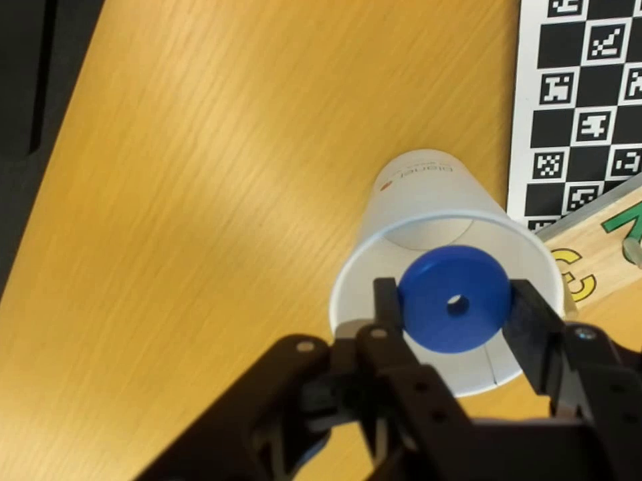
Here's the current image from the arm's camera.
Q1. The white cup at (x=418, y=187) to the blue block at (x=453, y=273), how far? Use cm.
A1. Approximately 5.3 centimeters.

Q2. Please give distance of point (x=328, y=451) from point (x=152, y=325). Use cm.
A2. Approximately 17.5 centimeters.

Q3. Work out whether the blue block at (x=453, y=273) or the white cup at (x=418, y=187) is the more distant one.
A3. The white cup.

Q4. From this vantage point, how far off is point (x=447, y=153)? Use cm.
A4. Approximately 26.3 centimeters.

